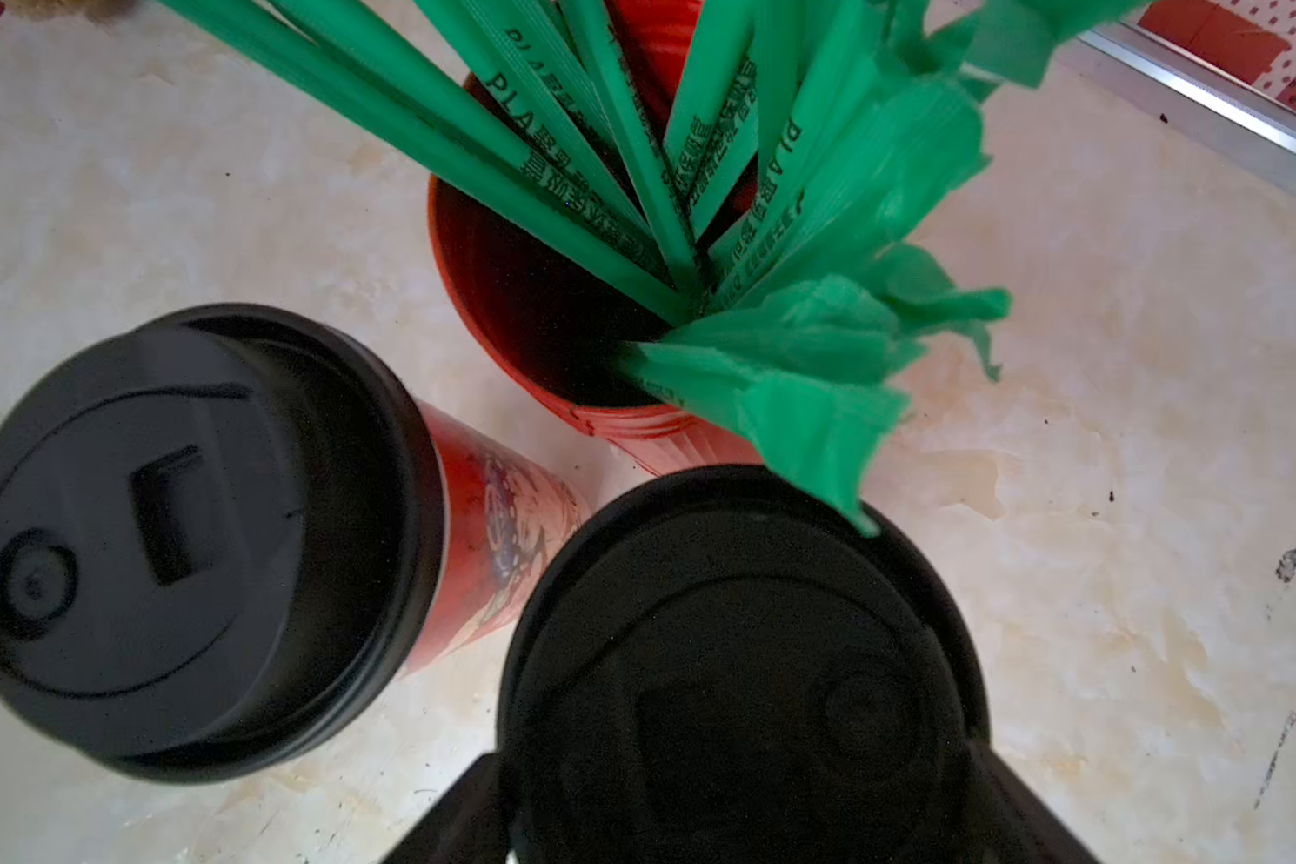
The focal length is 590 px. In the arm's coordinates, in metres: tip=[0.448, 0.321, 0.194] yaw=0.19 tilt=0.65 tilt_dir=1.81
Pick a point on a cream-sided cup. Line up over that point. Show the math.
Cream-sided cup: pixel (738, 713)
Going straight down, the gripper lands at: (724, 793)
Offset right in the image ≈ 0.002 m
Offset up in the image ≈ 0.013 m
Image right, in the arm's axes = (cos(yaw), sin(yaw)) = (cos(0.19), sin(0.19)) = (0.982, 0.189)
Image up, in the arm's axes = (-sin(yaw), cos(yaw)) = (-0.189, 0.982)
Move = offset right * image right + offset up * image up = 0.002 * (0.982, 0.189) + 0.013 * (-0.189, 0.982) = (0.000, 0.013) m
Goal = tip + move = (0.448, 0.321) + (0.000, 0.013) = (0.448, 0.334) m
Length of the move = sqrt(0.000^2 + 0.013^2) = 0.013 m
Lined up before moving (within 0.02 m)? 0.013 < 0.02, so yes
